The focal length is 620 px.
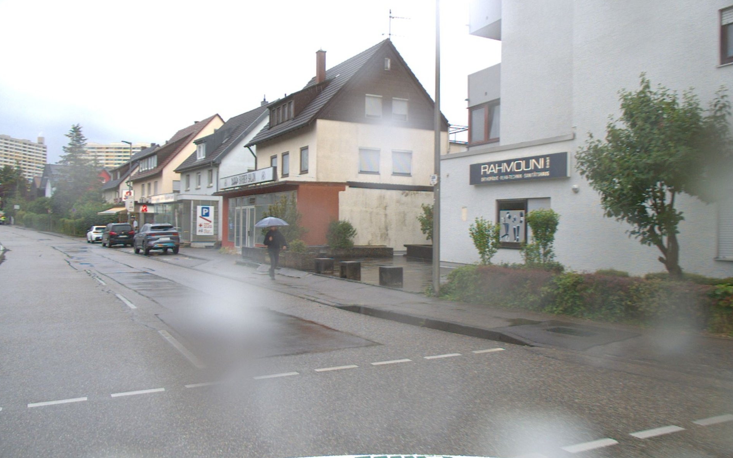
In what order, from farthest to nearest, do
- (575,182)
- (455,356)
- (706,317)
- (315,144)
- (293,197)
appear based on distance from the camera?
(315,144)
(293,197)
(575,182)
(706,317)
(455,356)

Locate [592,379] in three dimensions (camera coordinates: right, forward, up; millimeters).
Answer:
(2305, 6345, -1462)

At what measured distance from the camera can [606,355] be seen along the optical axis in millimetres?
7367

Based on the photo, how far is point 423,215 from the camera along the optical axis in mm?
27709

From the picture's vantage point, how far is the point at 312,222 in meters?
26.9

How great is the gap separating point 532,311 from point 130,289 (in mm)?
10863

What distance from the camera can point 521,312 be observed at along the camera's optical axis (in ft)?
35.1

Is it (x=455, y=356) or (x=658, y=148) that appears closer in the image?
(x=455, y=356)

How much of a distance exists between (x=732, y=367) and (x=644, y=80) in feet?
29.4

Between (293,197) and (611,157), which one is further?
(293,197)

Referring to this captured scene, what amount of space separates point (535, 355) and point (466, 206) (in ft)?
41.1

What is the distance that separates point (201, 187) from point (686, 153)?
4359 centimetres

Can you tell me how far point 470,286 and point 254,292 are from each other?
18.2ft

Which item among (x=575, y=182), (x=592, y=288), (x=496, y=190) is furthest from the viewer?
(x=496, y=190)

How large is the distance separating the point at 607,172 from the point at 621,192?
0.87 meters

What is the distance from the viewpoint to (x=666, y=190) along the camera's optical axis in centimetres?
1130

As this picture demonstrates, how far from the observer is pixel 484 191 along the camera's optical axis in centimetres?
1897

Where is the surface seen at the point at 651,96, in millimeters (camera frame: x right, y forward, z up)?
(5201, 11290, 2312)

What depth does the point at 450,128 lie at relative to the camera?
111ft

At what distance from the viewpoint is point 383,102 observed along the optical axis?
3196cm

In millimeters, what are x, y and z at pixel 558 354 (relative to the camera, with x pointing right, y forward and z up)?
(2314, 7476, -1437)

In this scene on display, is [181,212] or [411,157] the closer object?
[411,157]

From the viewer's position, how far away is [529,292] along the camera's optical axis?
10.8 metres
